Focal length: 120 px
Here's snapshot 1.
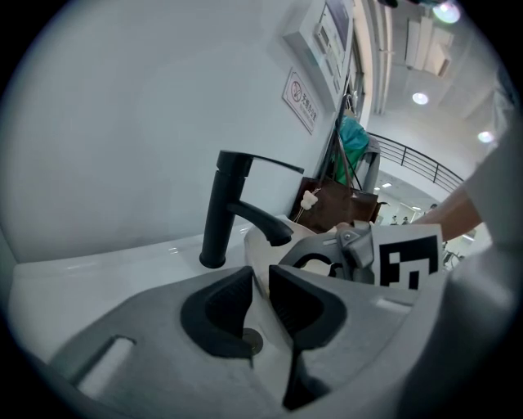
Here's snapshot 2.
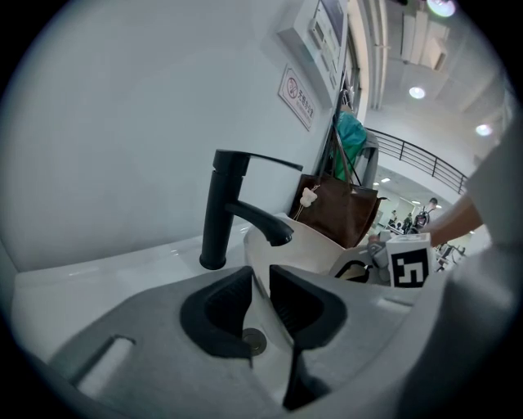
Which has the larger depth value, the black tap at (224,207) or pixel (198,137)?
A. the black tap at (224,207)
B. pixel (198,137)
B
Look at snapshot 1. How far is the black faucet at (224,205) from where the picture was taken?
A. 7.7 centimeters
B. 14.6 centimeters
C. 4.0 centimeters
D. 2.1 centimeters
B
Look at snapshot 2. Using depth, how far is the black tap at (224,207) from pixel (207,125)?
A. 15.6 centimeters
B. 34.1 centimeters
A
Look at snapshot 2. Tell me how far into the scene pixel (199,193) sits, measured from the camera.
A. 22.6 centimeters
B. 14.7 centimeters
A
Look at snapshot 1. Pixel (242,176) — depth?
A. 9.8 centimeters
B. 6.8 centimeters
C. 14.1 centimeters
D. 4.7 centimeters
C
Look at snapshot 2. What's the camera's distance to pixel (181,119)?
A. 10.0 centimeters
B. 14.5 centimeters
B
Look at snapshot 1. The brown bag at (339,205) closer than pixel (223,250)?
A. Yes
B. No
B
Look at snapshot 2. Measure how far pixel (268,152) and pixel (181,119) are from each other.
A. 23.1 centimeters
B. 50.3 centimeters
A
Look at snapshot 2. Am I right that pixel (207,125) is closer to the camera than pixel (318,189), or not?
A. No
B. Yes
B
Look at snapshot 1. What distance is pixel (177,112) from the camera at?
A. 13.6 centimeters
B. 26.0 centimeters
A
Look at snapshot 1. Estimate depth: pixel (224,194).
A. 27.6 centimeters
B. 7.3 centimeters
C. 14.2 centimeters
C
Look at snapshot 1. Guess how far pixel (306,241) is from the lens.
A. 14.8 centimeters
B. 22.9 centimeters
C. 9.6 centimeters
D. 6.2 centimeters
A
